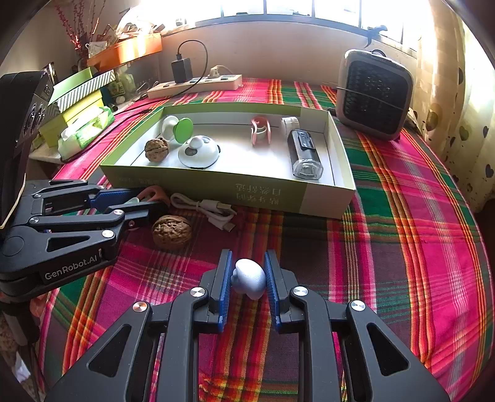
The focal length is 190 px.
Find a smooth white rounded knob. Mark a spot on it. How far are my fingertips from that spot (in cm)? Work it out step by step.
Where the fingertips would meet: pixel (247, 259), depth ≈ 12.9 cm
Smooth white rounded knob: pixel (248, 278), depth ≈ 9.8 cm
Ahead = object depth - fingertip depth = 9.8 - 12.9 = -3.1 cm
Right of the fingertips ≈ 0.0 cm
Down from the fingertips ≈ 0.2 cm
Straight-line distance = sqrt(ahead^2 + right^2 + down^2) = sqrt((-3.1)^2 + 0.0^2 + 0.2^2) = 3.1 cm
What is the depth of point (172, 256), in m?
0.132
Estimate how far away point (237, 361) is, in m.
0.085
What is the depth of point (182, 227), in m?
0.125
